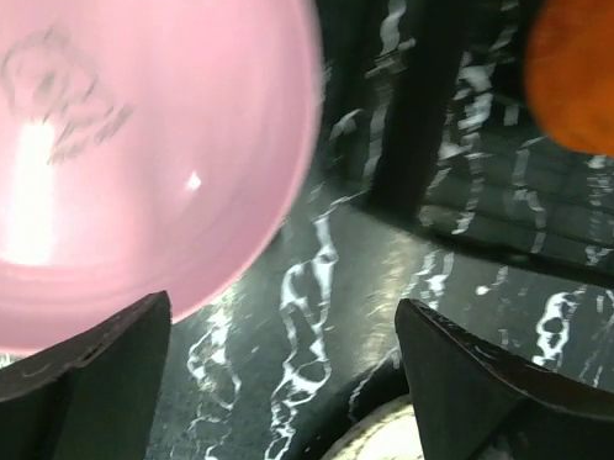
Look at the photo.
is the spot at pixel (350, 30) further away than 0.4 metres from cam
No

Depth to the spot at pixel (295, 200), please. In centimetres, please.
It's roughly 22.7 centimetres from the lens.

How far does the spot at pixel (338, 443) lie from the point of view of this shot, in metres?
Maybe 0.251 metres.

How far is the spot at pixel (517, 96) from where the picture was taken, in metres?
The camera is 0.251 metres from the spot at pixel (517, 96).

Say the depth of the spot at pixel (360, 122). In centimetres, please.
Estimated at 22.9 centimetres.

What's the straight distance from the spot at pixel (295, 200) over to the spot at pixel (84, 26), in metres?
Estimated: 0.111 metres.

